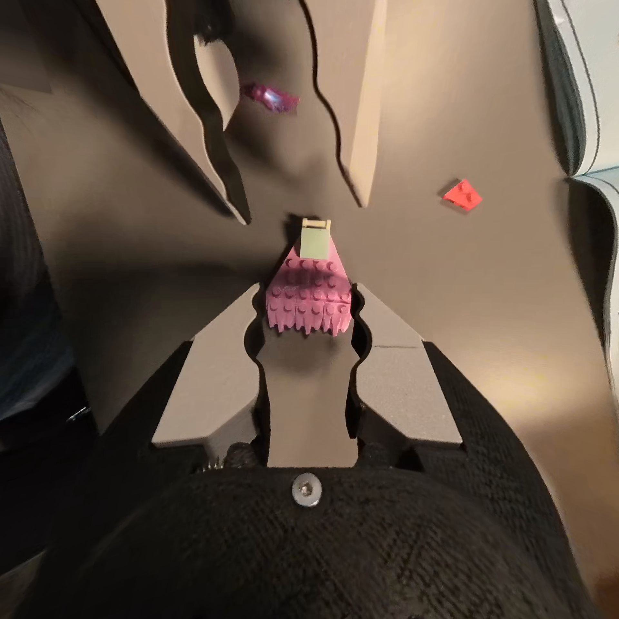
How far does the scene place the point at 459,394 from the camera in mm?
73

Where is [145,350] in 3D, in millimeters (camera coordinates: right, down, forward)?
(-99, 25, 156)

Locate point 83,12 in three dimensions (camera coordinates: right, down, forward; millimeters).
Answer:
(-74, -98, 86)

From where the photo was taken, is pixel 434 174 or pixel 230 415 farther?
pixel 434 174

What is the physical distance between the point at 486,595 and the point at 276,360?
127 millimetres

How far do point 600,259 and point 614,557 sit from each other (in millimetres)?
182

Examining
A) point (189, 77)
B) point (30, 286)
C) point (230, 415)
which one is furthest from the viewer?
point (30, 286)

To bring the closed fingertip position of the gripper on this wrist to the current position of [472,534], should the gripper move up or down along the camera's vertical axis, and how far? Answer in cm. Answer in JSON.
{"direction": "down", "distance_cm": 5.2}

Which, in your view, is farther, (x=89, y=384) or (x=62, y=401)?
(x=62, y=401)

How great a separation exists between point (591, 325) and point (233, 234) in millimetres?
221

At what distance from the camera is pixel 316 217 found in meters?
0.154

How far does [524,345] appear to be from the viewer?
0.513 ft

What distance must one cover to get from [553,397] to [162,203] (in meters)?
0.262

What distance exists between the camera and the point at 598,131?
0.464ft

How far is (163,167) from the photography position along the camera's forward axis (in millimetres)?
153

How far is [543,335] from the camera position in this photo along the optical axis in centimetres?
15.6

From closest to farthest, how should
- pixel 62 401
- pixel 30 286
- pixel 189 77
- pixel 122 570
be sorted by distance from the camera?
pixel 122 570 < pixel 189 77 < pixel 30 286 < pixel 62 401

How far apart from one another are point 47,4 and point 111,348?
0.202 m

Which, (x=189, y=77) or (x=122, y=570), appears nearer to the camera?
(x=122, y=570)

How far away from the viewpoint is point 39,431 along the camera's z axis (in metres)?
0.256

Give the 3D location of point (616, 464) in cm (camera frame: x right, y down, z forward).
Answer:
(18.7, 9.4, 15.8)

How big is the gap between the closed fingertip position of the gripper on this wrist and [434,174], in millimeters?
100

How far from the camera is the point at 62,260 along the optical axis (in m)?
0.154

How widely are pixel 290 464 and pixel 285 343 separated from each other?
74 millimetres

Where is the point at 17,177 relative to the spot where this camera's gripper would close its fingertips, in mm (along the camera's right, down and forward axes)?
(-173, -65, 1)

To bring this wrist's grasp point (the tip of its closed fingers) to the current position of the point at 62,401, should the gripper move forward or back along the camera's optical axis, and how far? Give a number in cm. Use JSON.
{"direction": "forward", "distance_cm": 11.7}

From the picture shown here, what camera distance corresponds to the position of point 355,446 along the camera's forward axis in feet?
0.519
